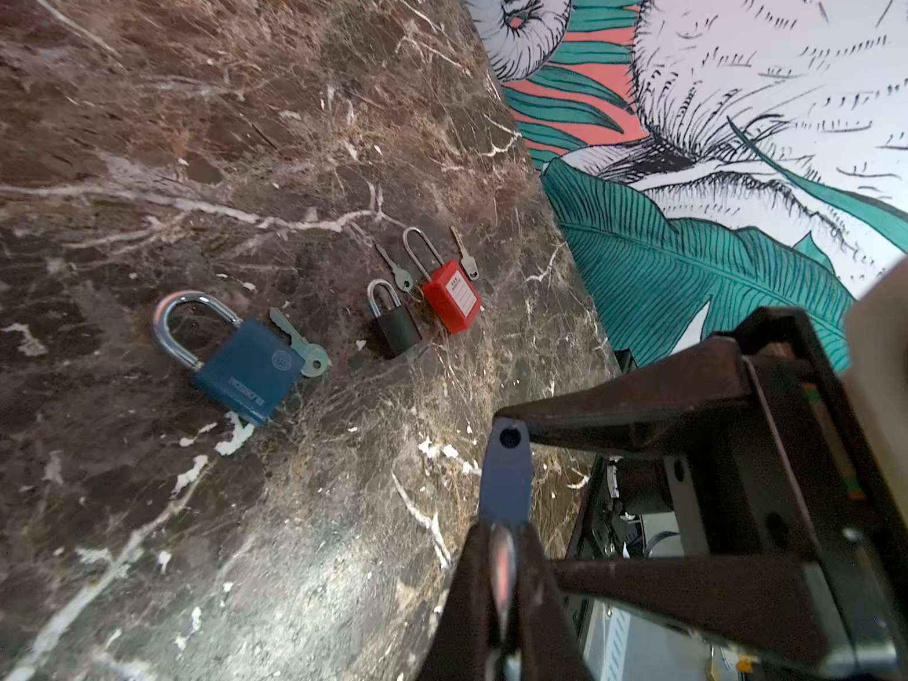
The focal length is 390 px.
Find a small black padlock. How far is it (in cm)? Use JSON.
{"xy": [393, 324], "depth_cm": 26.6}
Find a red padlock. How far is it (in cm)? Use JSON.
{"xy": [451, 295], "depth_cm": 31.1}
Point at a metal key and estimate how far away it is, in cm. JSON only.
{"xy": [312, 351], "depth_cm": 22.2}
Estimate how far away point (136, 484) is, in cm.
14.8
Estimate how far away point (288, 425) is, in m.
0.201
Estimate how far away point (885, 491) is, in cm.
9.6
